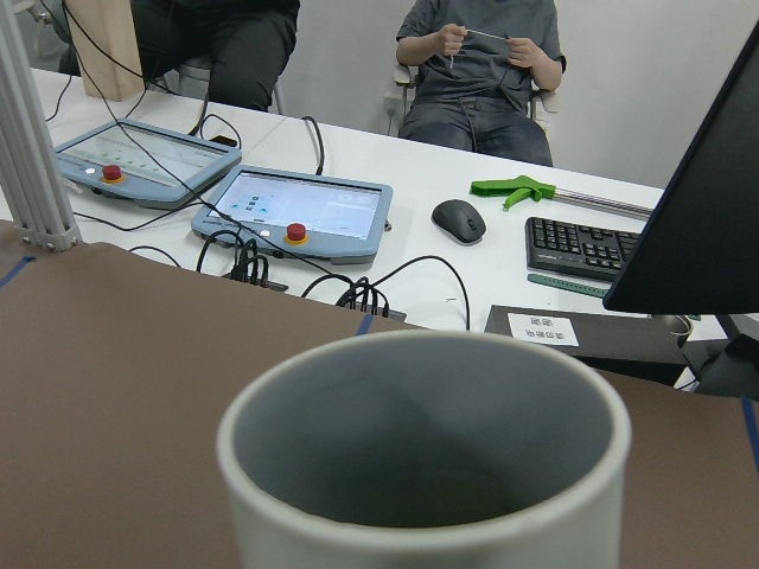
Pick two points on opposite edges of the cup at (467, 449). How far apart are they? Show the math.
Actual size ≈ 8.6 cm
Opposite edges: (217, 449), (627, 449)
Size in pixels = 627 − 217 = 410 px
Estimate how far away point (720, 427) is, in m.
0.538
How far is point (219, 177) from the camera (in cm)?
100.3
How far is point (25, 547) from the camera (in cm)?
39.7
